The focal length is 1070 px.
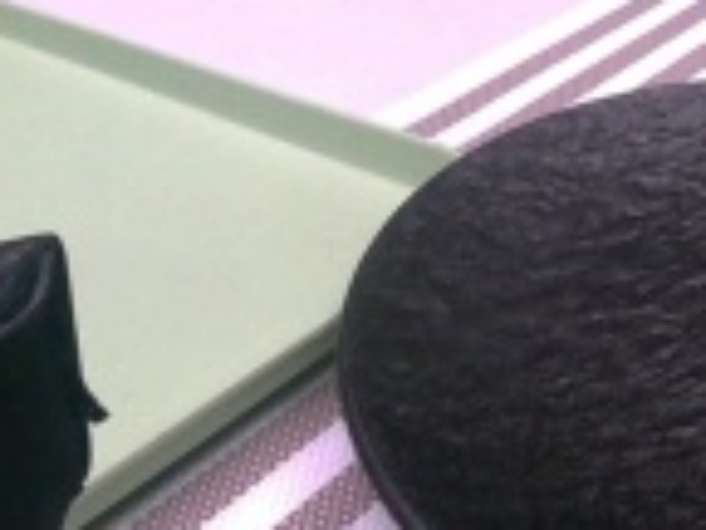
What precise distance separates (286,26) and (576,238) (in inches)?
8.38

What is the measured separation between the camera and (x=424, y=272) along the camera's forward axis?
23.1 cm

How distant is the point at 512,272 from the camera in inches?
9.29

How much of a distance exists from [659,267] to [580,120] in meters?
0.056

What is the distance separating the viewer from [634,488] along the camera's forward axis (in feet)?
0.596

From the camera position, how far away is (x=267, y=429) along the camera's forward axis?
0.227 metres

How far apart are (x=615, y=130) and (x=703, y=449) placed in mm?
110

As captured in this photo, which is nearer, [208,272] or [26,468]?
[26,468]

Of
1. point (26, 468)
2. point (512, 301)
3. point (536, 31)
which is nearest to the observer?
point (26, 468)

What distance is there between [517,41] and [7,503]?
1.087 ft

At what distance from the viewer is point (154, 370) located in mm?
245

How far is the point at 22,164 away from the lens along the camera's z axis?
337 mm

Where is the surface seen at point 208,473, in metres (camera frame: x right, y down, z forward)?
(-0.027, 0.041, 0.219)

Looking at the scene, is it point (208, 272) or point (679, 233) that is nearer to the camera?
point (679, 233)

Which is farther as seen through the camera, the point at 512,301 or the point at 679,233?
the point at 679,233

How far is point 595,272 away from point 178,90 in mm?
176

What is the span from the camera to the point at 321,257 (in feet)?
0.896

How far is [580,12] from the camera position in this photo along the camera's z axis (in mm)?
405

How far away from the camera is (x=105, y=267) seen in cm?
28.4

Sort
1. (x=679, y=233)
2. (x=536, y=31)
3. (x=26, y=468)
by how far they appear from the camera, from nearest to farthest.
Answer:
(x=26, y=468)
(x=679, y=233)
(x=536, y=31)

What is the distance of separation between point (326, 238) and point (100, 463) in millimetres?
86

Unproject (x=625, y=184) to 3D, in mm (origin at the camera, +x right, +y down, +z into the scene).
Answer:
(69, -20, 263)

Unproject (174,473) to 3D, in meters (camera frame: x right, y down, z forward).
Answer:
(-0.034, 0.041, 0.220)
